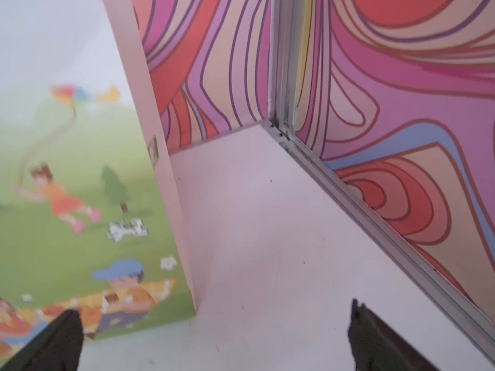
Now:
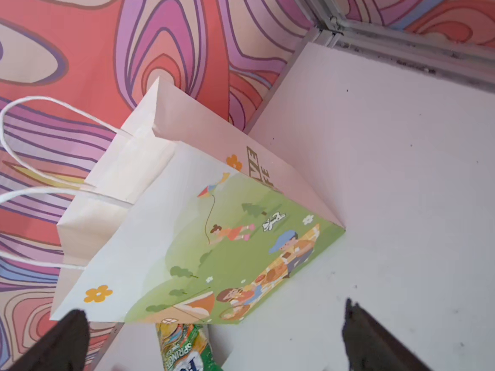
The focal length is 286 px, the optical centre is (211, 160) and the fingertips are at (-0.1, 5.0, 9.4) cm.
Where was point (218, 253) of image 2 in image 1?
[20, 220]
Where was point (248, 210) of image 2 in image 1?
[106, 183]
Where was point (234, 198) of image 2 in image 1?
[100, 145]
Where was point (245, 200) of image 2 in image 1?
[113, 163]
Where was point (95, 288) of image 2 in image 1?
out of view
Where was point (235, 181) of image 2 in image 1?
[119, 116]
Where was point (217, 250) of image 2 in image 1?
[22, 212]
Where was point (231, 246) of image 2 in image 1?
[46, 222]
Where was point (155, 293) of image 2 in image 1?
out of view
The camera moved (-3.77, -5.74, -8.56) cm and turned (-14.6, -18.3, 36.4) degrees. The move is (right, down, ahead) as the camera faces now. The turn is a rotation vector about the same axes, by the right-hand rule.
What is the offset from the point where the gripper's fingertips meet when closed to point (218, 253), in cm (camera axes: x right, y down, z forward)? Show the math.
Match in image 1: (20, 220)
Lens distortion: small
Corrected for the turn = (20, 220) rotated by (14.6, 18.3, -36.4) degrees = (171, 207)
Parallax in x = 171 - 218 = -47 px
Pixels from centre = 171 - 211 = -40 px
Depth = (focal length × move right - pixels from centre × move ahead) / parallax = (286 × (-3.77) - (-40) × (-8.56)) / (-47) = (-1078.22 - 342.4) / (-47) = -1420.62 / (-47) = 30.2 cm
Right of the camera ≈ 0.7 cm
Down from the camera ≈ 9.3 cm
Offset = (right, down, depth) - fingertips = (0.7, 9.3, 30.2) - (-0.1, 5.0, 9.4) = (0.8, 4.3, 20.8) cm
Would closing now pinch that exact spot? no
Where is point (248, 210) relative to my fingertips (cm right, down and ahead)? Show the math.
Match in image 1: (106, 183)
Lens distortion: small
Corrected for the turn = (106, 183) rotated by (14.6, 18.3, -36.4) degrees = (207, 142)
Parallax in y = 142 - 210 = -68 px
Pixels from centre = 142 - 160 = -18 px
Depth = (focal length × move down - pixels from centre × move ahead) / parallax = (286 × (-5.74) - (-18) × (-8.56)) / (-68) = (-1641.64 - 154.08) / (-68) = -1795.72 / (-68) = 26.4 cm
Right of the camera ≈ 3.3 cm
Down from the camera ≈ 4.4 cm
Offset = (right, down, depth) - fingertips = (3.3, 4.4, 26.4) - (-0.1, 5.0, 9.4) = (3.4, -0.6, 17.0) cm
Would closing now pinch that exact spot? no
